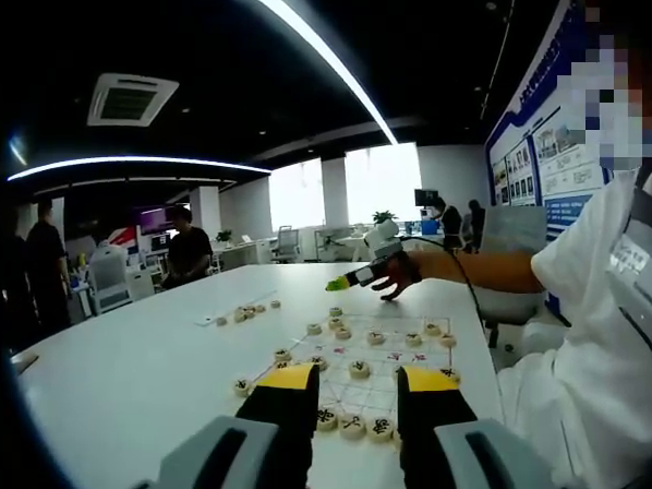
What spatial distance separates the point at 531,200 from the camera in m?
1.941

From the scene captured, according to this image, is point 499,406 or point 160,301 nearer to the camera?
point 499,406

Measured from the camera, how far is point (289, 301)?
0.608m

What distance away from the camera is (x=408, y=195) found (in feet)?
14.992

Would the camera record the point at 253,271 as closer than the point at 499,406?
No

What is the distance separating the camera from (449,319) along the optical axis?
1.239 feet

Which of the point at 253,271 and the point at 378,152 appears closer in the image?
the point at 253,271

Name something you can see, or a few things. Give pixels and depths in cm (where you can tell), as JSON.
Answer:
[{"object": "white table", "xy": [128, 364]}, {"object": "chessboard", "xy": [389, 357], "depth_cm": 29.5}]

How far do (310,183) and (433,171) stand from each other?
9.553ft

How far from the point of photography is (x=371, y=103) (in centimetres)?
266.3

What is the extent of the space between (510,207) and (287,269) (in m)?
1.410

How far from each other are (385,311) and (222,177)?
258.15 inches

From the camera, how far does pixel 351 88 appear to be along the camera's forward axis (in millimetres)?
2291

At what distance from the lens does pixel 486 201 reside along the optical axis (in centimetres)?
383.2

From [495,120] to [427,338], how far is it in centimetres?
416.0

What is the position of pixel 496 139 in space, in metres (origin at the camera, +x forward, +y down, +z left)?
(2.866, -1.903, -2.818)

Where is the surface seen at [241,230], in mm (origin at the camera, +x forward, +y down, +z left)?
(6513, -428, 2491)

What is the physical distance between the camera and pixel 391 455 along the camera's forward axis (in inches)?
5.15
